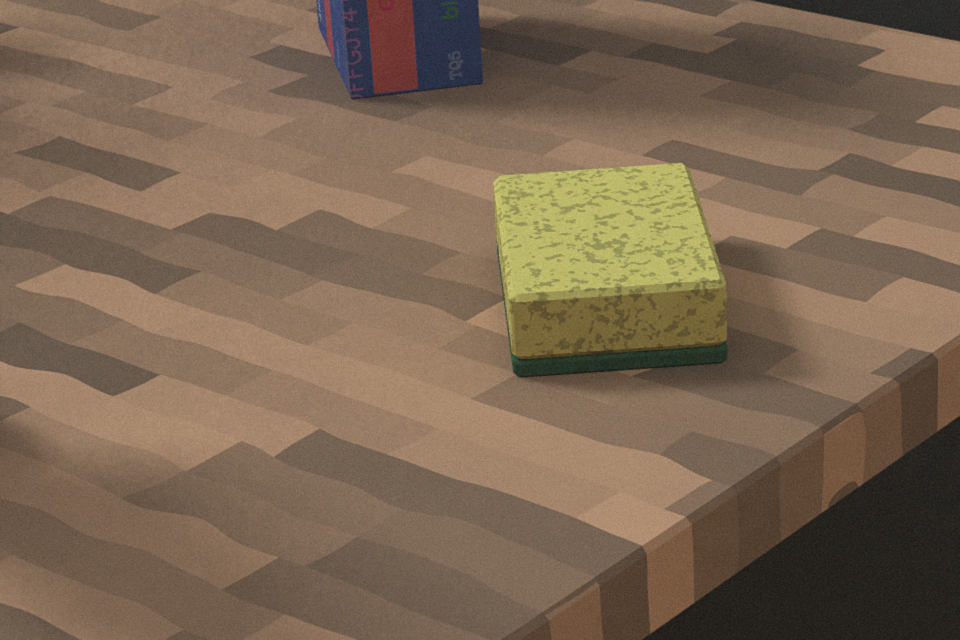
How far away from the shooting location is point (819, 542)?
1.556 meters

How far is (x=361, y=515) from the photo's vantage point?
2.606ft

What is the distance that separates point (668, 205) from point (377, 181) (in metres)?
0.154

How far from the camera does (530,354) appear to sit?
0.868m

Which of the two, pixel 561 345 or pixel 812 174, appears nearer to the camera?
pixel 561 345

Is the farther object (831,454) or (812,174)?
(812,174)

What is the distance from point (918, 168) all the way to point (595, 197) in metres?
0.151

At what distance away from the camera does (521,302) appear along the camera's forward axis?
33.85 inches

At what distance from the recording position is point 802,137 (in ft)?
3.447

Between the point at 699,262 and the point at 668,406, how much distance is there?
54 mm

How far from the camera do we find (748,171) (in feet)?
3.353

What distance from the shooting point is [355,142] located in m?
1.073

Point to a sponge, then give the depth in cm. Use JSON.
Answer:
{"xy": [608, 271], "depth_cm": 87.3}

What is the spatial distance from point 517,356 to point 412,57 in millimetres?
276

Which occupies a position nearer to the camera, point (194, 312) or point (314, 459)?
point (314, 459)

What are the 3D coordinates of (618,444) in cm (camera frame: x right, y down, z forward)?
(4.2, 3.8, 82.6)

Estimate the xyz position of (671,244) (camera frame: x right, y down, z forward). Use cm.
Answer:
(6.3, -2.5, 89.0)

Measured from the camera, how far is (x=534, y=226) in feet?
2.986
